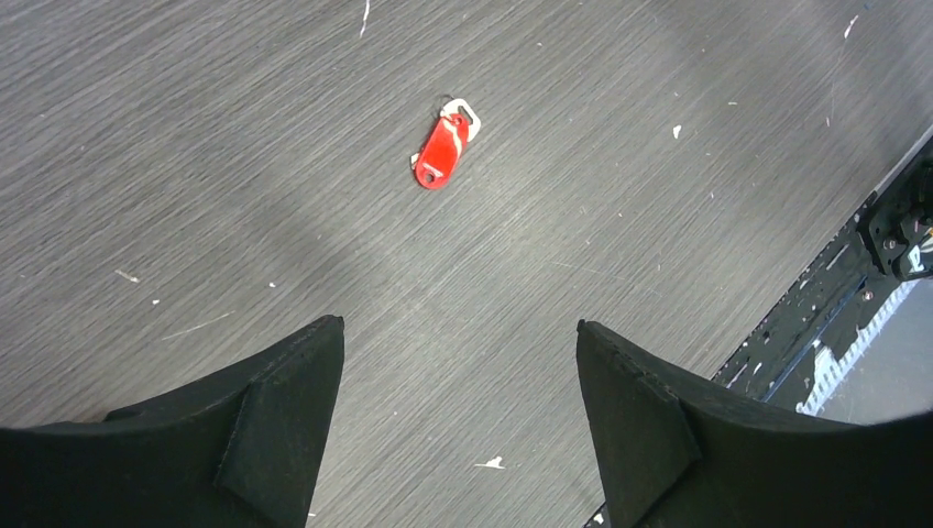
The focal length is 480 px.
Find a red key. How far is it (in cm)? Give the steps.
Position in the image: (436, 160)
Edge pixels: (420, 183), (468, 107)
Span in pixels = sqrt((468 - 420)^2 + (183 - 107)^2) = 90 px
True span: about 5.7 cm
Depth = focal length * true span / span in pixels = 480 * 5.7 / 90 = 30.4 cm
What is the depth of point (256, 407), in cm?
8.7
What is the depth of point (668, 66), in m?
0.35
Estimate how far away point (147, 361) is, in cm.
24.0
